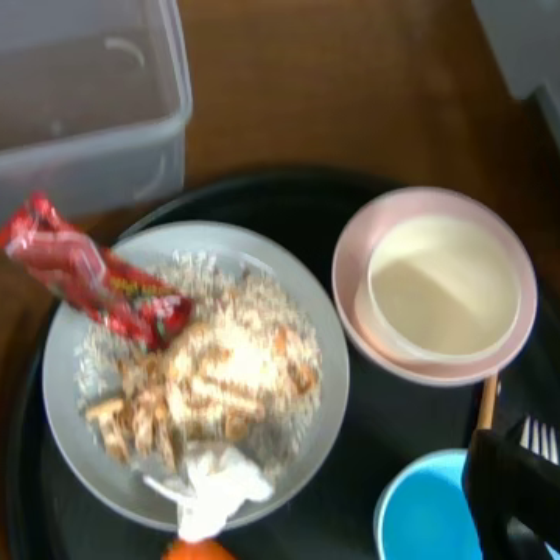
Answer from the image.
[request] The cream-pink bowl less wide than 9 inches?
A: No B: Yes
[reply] B
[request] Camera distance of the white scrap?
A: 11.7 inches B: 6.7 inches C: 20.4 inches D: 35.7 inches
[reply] A
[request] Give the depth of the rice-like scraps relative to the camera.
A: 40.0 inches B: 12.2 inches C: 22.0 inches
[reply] B
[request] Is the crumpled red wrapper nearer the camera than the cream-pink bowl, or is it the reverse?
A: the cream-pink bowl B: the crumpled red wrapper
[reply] B
